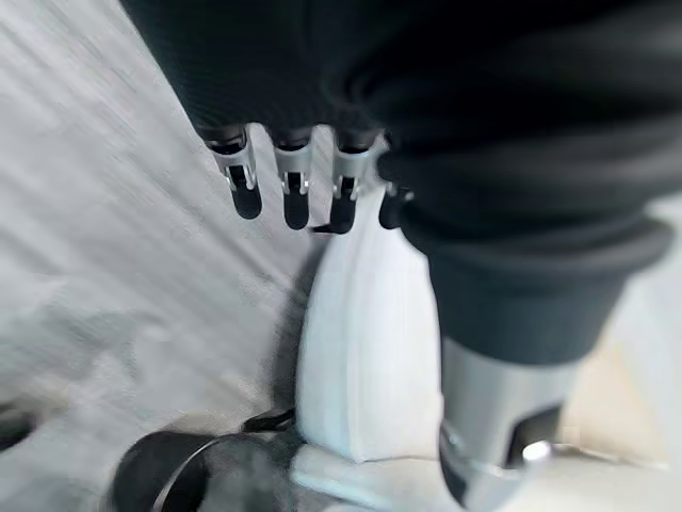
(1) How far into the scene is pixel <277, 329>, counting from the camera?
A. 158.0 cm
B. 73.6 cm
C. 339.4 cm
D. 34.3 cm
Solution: B.
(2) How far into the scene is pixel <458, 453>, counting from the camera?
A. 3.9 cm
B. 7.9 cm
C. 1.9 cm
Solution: B.
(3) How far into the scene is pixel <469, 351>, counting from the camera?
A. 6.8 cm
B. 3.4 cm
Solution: A.
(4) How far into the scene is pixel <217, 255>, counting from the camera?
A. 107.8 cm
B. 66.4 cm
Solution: B.
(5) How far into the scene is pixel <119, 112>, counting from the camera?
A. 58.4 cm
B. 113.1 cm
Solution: A.
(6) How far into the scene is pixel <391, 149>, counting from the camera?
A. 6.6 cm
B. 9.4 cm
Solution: A.
